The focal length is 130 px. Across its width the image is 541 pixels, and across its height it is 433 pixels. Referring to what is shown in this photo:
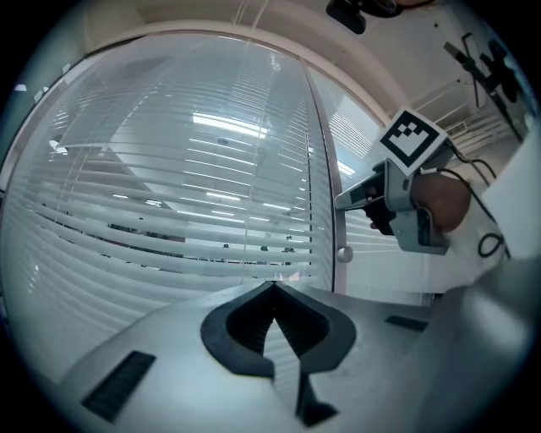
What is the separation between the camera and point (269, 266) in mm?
189

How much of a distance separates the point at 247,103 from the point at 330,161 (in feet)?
0.78

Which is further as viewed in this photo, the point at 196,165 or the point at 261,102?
the point at 261,102

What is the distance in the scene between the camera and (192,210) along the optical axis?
0.17m

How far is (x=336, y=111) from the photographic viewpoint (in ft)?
1.36

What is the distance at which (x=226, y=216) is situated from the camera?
0.18 meters

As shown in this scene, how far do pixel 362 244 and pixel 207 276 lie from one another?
1.111 feet

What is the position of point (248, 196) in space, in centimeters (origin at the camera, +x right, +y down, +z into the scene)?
(-3.9, -3.3, 20.4)

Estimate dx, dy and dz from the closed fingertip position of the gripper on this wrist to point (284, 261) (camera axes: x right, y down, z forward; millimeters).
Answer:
(11, 21, 92)

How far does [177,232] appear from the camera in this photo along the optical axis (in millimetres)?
150

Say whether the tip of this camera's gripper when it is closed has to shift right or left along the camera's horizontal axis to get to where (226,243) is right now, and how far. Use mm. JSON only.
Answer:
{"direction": "left", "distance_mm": 74}

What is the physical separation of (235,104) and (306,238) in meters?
0.33

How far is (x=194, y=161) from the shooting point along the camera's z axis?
0.581ft

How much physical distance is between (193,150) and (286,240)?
8.73 inches

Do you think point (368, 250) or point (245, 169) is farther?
point (368, 250)

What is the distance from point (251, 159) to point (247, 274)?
19.4 cm

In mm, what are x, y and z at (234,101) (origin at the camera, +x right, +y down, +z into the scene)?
(-87, -262, 226)

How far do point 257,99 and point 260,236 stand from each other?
334mm

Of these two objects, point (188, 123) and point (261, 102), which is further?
point (261, 102)

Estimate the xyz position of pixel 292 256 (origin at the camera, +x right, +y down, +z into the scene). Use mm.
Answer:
(33, 68, 209)

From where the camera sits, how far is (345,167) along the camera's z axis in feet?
1.03

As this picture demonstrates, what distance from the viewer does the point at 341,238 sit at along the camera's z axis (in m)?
0.22

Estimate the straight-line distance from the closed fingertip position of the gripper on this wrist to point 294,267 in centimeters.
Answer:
10.5

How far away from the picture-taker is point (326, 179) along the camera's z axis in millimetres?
257

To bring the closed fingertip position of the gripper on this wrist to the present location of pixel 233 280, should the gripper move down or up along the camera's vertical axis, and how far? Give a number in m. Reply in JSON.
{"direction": "down", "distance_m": 0.036}
